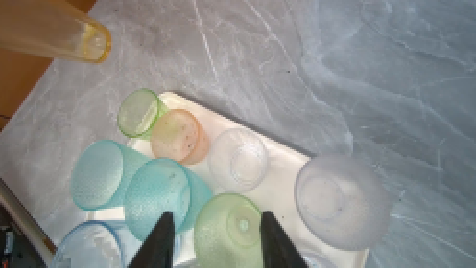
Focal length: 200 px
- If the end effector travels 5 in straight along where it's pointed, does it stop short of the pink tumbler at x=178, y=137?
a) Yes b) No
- a
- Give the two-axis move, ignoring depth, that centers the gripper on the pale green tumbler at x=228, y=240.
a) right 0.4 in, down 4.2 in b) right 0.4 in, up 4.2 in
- a
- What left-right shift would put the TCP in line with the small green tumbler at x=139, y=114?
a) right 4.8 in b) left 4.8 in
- b
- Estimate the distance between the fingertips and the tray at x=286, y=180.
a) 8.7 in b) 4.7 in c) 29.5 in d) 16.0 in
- a
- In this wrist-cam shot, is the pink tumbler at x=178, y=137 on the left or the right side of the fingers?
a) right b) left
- b
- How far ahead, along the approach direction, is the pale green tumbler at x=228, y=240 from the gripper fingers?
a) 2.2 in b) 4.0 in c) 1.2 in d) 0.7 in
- a
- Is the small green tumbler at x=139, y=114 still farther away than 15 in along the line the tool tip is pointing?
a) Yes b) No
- b
